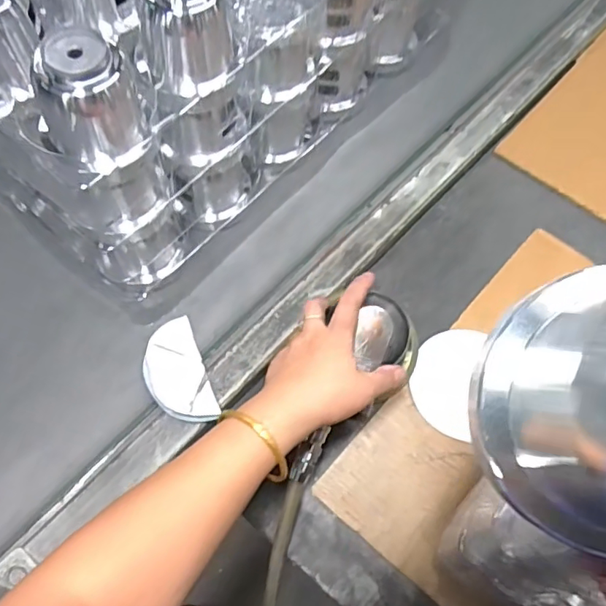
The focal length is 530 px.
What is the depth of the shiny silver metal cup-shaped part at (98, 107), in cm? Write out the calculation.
Edge pixels: (66, 26), (111, 169)
True size ≈ 11.1 cm
Size in pixels = √((111 - 66)² + (169 - 26)²) = 150 px
Depth = focal length · true size / size in pixels = 530 · 11.1 / 150 = 39.2 cm
